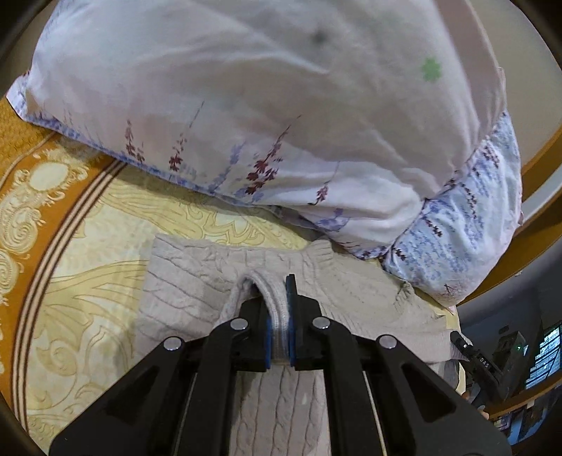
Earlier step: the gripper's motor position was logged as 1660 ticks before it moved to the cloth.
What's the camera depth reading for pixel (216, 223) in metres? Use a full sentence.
The range from the camera to pixel (216, 223) is 0.175 m.
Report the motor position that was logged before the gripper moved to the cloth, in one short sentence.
The logged motor position was 1660 ticks.
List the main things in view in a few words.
Floral pillow, greyish cloth, patterned bedding, black gripper
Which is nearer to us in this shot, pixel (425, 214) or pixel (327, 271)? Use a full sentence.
Between pixel (425, 214) and pixel (327, 271), the lens is nearest to pixel (327, 271).
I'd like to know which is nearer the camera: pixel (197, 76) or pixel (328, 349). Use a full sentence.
Of pixel (328, 349) and pixel (197, 76), the one nearer the lens is pixel (328, 349).
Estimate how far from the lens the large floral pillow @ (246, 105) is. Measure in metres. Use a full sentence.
The depth of the large floral pillow @ (246, 105) is 0.109 m.
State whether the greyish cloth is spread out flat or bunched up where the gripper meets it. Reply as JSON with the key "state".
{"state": "bunched up"}
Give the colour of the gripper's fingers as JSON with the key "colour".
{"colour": "black"}
